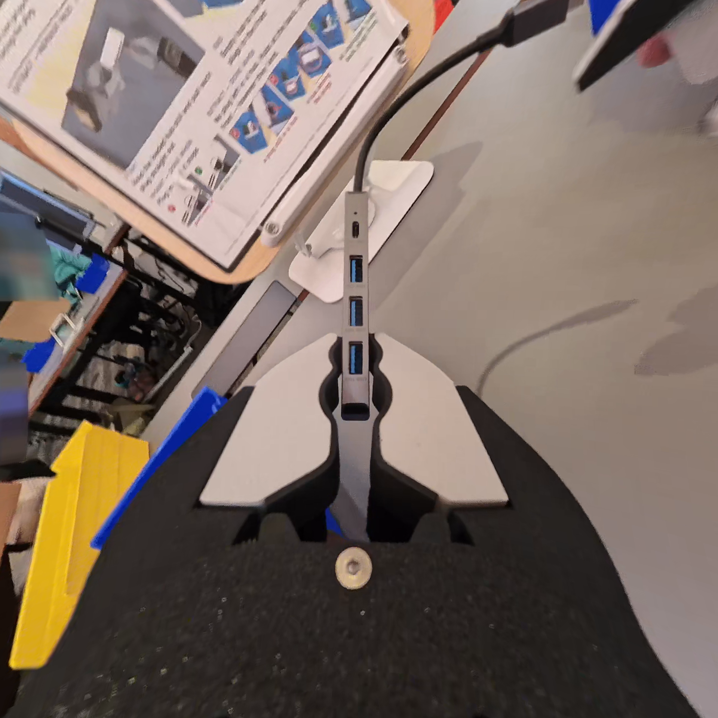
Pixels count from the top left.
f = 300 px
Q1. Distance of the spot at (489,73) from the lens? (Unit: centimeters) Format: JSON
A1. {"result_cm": 39.9}

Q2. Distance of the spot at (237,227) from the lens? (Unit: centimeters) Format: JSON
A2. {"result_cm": 28.9}

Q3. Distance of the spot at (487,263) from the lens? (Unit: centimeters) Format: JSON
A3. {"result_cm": 28.9}

